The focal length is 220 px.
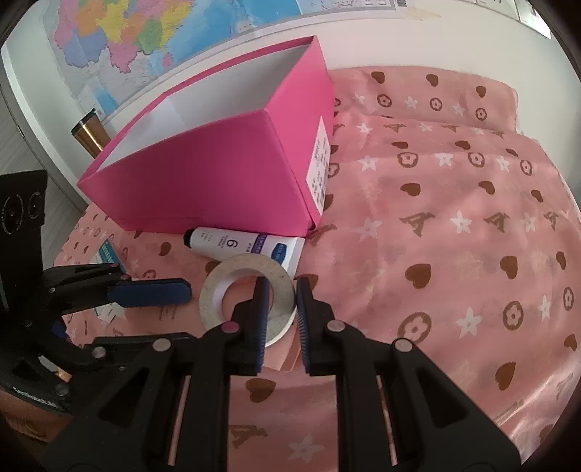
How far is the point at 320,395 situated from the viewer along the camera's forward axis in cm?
9.7

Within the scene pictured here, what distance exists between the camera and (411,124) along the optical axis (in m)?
0.222

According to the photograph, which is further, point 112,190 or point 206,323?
point 112,190

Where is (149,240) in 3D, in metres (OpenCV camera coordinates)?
(-0.161, 0.015, 0.238)

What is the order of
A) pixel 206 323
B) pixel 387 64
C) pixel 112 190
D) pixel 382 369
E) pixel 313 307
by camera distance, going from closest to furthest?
pixel 382 369
pixel 313 307
pixel 206 323
pixel 112 190
pixel 387 64

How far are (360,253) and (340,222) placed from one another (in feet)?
0.107

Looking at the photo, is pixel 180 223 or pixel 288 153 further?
pixel 180 223

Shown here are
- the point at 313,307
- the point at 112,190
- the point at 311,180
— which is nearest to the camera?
the point at 313,307

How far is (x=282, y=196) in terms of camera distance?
13.3cm

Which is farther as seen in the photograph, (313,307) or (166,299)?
(166,299)

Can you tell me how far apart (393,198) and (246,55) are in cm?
28.0

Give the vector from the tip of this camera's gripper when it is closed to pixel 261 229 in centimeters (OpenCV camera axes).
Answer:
(-1.7, -3.5, 4.2)

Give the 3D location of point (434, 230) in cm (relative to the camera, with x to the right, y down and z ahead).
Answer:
(11.0, 0.2, 13.4)

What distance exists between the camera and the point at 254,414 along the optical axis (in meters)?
0.098

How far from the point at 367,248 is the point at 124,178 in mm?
203

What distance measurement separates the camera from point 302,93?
0.428ft

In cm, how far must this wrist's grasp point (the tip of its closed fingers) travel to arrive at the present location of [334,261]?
4.3

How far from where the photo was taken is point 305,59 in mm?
139

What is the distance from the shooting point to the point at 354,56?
9.38 inches

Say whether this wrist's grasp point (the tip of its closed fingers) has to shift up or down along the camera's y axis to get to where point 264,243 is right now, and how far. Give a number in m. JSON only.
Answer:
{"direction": "up", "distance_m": 0.025}

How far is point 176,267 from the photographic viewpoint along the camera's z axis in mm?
195

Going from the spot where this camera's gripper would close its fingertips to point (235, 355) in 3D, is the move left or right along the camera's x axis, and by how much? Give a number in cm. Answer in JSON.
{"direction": "left", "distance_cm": 1.8}

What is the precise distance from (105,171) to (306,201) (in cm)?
18.1

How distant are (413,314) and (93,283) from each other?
20.5cm

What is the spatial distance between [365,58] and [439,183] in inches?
8.74

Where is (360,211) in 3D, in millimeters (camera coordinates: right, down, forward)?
(61, -13, 167)

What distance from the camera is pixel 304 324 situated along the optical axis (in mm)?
84
